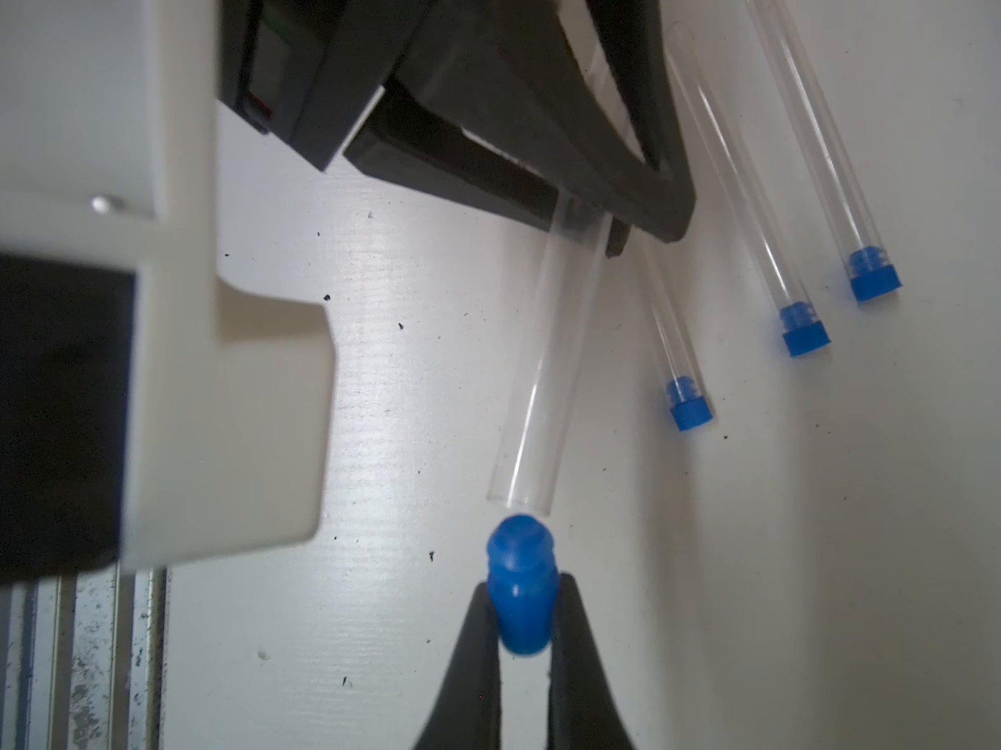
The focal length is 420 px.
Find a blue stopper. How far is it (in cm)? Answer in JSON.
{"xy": [520, 570], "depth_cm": 8.0}
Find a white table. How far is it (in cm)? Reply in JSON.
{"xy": [878, 519], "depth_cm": 18.9}
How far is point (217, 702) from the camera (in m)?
0.197
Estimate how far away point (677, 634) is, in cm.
19.0
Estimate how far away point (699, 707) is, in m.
0.187
